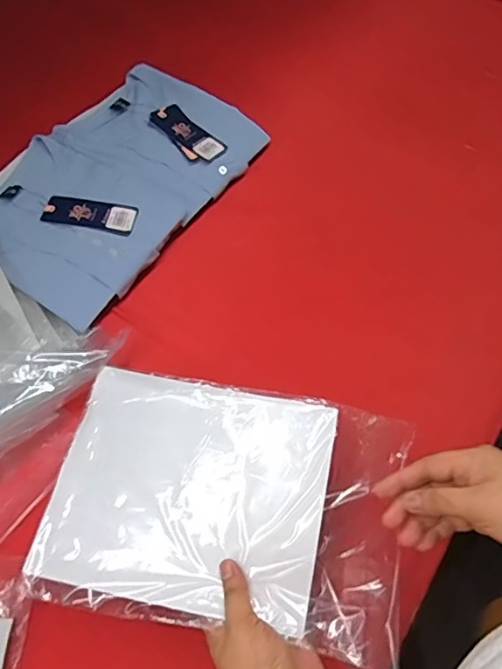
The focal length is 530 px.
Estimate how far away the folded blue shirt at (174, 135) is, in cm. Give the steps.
Opposite edges: (86, 199), (206, 92)
Physical size ≈ 23.3 cm
Size in the image = sqrt((206 - 86)^2 + (199 - 92)^2) = 161 px
Depth = focal length * physical size / size in the image = 530 * 23.3 / 161 = 76.7 cm
